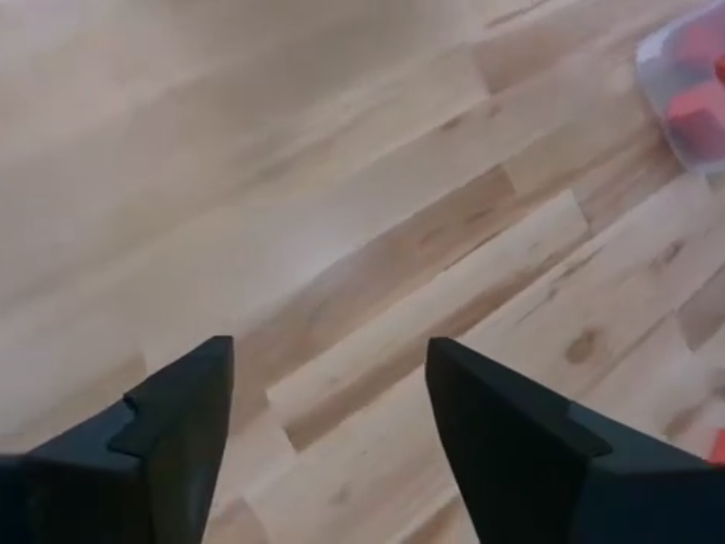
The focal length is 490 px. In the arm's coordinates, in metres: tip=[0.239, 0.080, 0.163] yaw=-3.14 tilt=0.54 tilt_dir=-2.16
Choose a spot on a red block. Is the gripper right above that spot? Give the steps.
Red block: at (709, 120)
Going straight down, the gripper lands at: (213, 339)
Offset right in the image ≈ 0.372 m
Offset up in the image ≈ 0.163 m
Image right, in the arm's axes = (cos(yaw), sin(yaw)) = (cos(-3.14), sin(-3.14)) = (-1.000, -0.002)
Image up, in the arm's axes = (-sin(yaw), cos(yaw)) = (0.002, -1.000)
Move = offset right × image right + offset up × image up = 0.372 × (-1.000, -0.002) + 0.163 × (0.002, -1.000) = (-0.372, -0.164) m
Goal = tip + move = (0.239, 0.080) + (-0.372, -0.164) = (-0.133, -0.084) m
Distance to move = √((-0.372)² + (-0.164)²) = 0.407 m
Lined up (within 0.02 m)? 0.407 ≥ 0.02, so no
